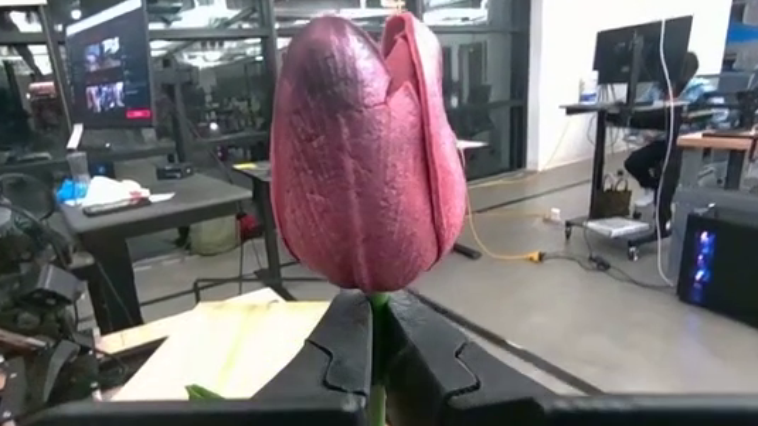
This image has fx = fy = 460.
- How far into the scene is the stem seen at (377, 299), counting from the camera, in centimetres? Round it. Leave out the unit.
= 9
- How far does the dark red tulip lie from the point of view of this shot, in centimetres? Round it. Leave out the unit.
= 9
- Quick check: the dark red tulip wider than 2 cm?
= Yes.
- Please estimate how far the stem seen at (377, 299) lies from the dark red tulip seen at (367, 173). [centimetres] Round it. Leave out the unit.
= 3
